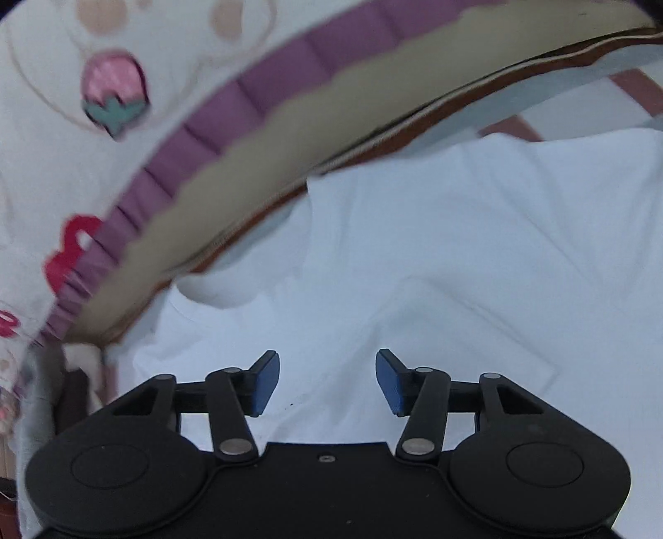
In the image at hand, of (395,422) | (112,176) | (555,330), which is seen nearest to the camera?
(555,330)

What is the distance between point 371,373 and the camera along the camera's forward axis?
182mm

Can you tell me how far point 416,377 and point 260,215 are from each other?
0.786 feet

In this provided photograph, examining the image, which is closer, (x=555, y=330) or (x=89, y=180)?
(x=555, y=330)

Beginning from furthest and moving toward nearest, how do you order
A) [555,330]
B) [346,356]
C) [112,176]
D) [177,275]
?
[177,275] → [112,176] → [346,356] → [555,330]

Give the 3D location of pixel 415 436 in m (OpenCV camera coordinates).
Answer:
(0.020, 0.032, 0.061)

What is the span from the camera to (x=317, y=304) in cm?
21.8

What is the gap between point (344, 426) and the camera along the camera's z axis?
17.9 cm

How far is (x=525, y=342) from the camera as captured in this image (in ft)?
0.461

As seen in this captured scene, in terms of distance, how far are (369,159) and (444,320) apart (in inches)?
6.07

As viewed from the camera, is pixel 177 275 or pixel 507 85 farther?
pixel 177 275

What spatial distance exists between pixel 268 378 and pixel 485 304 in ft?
0.407

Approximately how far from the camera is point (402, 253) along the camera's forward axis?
7.75 inches

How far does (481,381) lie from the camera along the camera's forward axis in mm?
87

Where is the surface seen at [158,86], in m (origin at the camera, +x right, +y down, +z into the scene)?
(-0.130, -0.158, 0.175)

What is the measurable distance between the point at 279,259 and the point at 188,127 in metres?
0.140

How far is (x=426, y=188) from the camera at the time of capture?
20.5 cm

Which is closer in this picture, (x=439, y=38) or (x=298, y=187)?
(x=439, y=38)

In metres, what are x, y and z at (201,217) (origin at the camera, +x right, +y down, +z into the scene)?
(-0.135, -0.079, 0.309)

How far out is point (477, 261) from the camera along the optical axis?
0.561 feet

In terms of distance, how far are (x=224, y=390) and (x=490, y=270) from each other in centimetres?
15.5

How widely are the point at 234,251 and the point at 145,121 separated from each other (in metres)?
0.153

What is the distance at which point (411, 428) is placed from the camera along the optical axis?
2.53 inches
